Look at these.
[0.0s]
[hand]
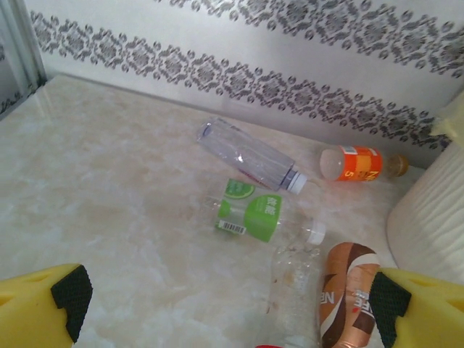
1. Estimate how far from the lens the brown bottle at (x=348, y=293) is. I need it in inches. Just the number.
11.7
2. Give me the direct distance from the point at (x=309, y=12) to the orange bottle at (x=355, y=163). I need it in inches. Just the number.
9.2
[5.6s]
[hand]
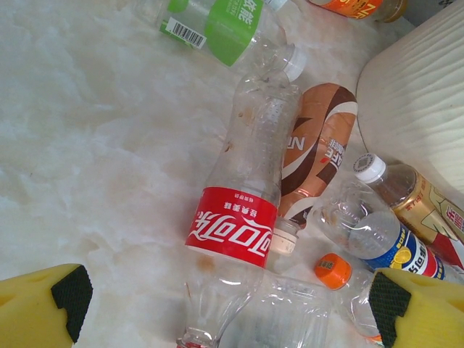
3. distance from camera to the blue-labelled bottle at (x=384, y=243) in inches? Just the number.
10.2
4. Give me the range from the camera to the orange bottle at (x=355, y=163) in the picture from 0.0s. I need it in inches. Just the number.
17.3
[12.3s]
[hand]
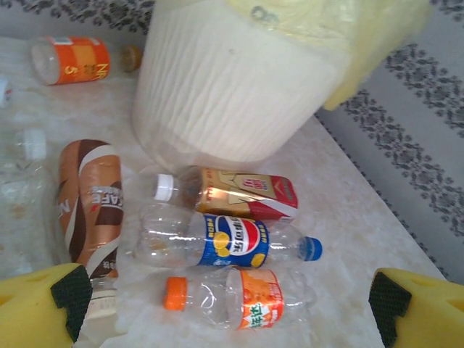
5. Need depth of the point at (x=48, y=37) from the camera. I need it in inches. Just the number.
13.8
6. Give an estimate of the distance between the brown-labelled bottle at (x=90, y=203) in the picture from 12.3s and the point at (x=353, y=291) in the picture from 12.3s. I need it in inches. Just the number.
14.4
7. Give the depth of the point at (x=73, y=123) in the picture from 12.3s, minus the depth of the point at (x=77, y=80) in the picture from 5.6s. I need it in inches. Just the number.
5.7
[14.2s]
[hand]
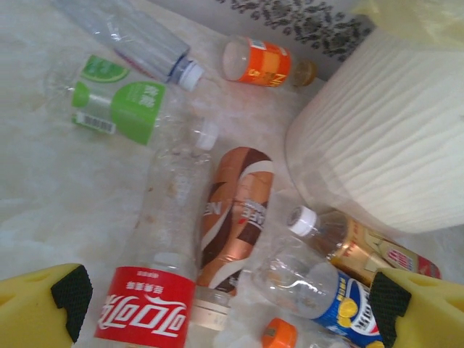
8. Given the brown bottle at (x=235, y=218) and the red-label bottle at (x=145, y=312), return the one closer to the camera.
red-label bottle
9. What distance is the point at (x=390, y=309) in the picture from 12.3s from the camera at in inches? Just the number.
3.3
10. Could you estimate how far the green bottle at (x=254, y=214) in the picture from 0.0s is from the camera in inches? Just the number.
13.5
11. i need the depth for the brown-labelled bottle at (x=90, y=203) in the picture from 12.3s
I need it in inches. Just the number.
10.0
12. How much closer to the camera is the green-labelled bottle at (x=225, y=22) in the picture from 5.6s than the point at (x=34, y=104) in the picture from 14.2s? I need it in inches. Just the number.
1.6
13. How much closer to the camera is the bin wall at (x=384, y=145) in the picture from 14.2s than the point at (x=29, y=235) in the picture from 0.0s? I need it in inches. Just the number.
2.8
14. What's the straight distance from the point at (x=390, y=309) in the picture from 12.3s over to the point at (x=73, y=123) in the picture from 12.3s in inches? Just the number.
15.4
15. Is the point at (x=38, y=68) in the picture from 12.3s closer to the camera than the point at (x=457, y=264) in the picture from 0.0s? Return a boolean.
false
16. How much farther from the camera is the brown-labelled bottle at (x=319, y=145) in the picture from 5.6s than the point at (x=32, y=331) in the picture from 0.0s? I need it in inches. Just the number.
7.2
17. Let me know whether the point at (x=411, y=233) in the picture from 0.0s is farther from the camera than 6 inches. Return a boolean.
true
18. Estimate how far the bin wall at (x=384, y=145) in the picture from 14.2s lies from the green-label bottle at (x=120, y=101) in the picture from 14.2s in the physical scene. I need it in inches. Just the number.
9.6
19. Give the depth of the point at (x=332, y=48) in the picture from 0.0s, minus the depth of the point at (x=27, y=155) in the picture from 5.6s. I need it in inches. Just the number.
9.6
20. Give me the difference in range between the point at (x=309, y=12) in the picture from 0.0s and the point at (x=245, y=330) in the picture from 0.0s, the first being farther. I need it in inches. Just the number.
4.2
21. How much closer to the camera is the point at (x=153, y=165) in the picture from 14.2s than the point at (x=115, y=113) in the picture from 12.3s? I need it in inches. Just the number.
5.7
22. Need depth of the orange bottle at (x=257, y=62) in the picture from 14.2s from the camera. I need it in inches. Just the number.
14.5
